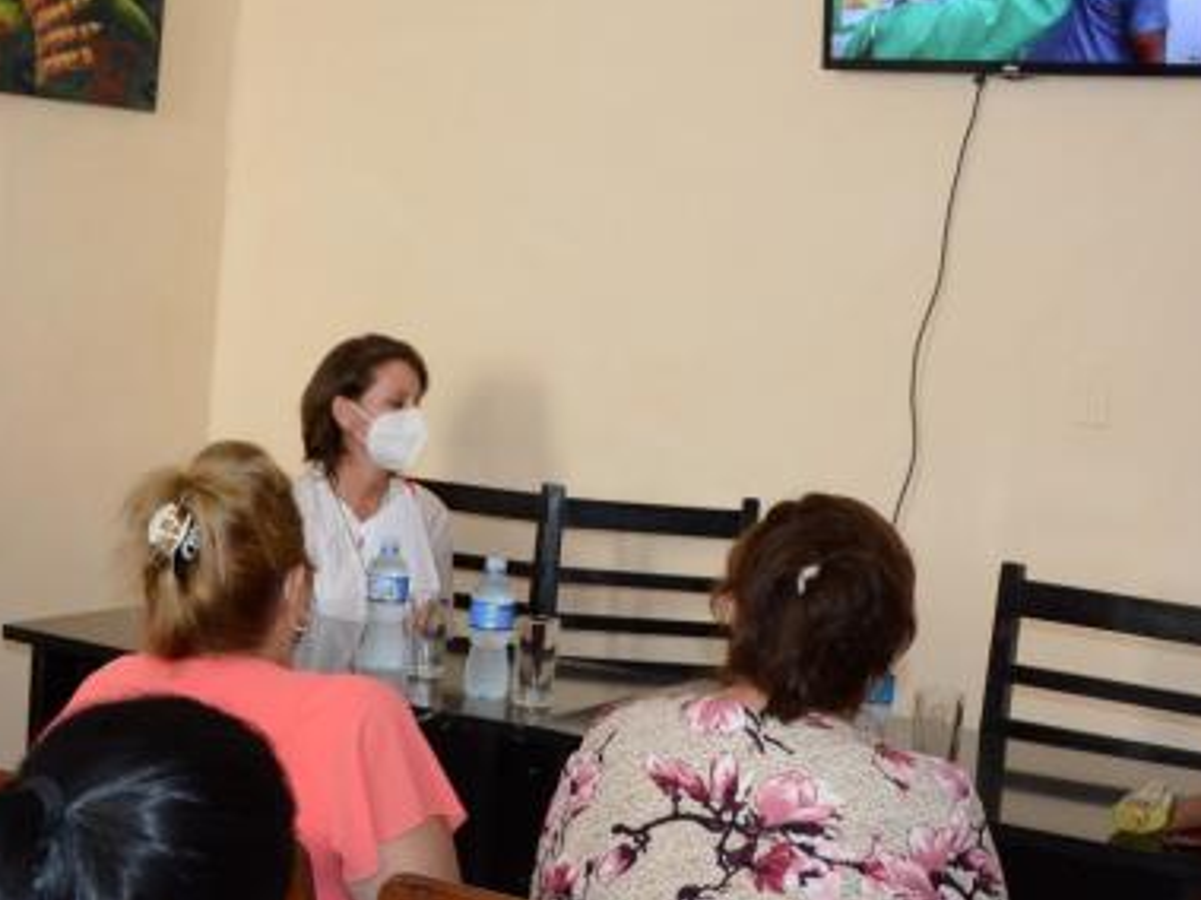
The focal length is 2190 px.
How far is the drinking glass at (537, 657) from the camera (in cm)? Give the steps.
Edges: (538, 615), (535, 709)
True span ≈ 15.0 cm
Apparent span = sqrt((538 - 535)^2 + (709 - 615)^2) = 94 px
Distance = focal length * true span / apparent span = 2190 * 15.0 / 94 = 349.5 cm
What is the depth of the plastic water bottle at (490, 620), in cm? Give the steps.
Edges: (496, 555), (487, 701)
True span ≈ 23.6 cm
Apparent span = sqrt((496 - 487)^2 + (701 - 555)^2) = 146 px
Distance = focal length * true span / apparent span = 2190 * 23.6 / 146 = 354.0 cm
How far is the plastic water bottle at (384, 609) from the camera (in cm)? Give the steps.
Edges: (386, 542), (385, 676)
True span ≈ 22.2 cm
Apparent span = sqrt((386 - 385)^2 + (676 - 542)^2) = 134 px
Distance = focal length * true span / apparent span = 2190 * 22.2 / 134 = 362.8 cm
